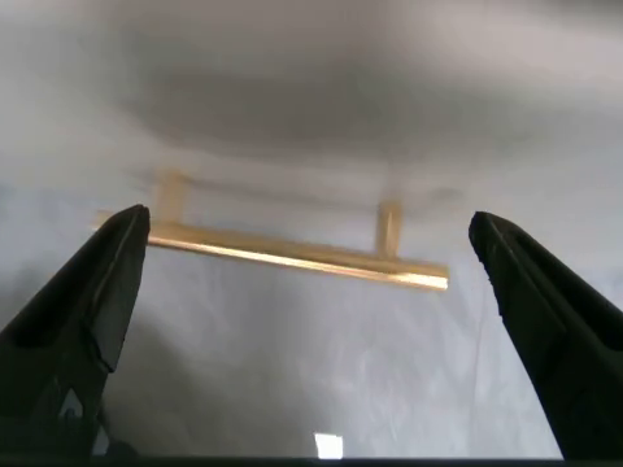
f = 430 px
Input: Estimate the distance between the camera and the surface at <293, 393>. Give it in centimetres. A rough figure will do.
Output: Around 59cm.
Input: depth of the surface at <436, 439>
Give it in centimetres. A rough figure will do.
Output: Around 60cm.
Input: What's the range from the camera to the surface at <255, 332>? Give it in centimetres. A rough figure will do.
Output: Around 59cm.
